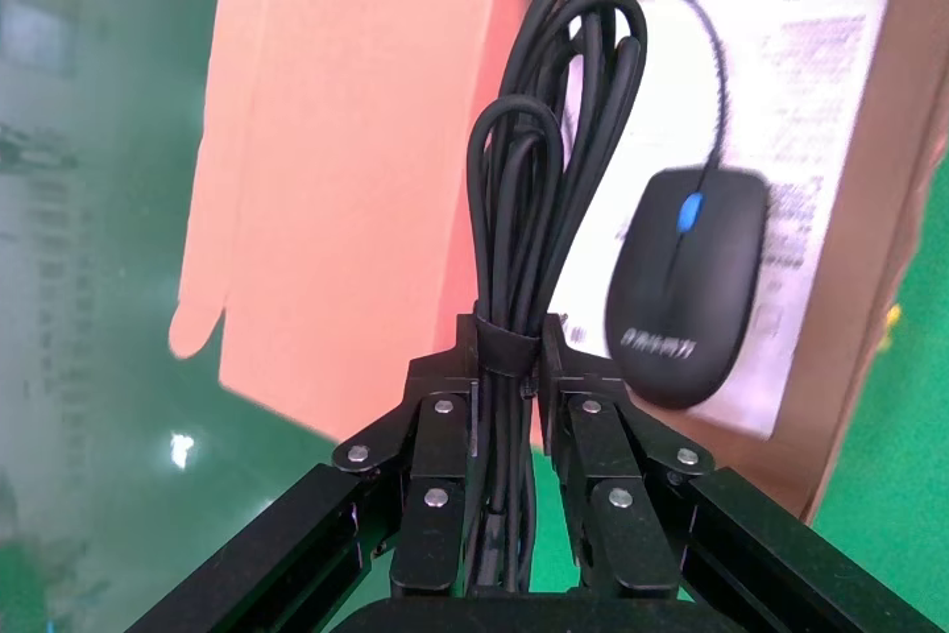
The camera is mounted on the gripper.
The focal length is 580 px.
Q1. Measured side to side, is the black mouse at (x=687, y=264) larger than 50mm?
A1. Yes.

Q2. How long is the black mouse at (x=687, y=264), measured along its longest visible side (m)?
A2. About 0.108m.

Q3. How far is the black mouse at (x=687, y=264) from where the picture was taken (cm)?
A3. 25.4cm or so.

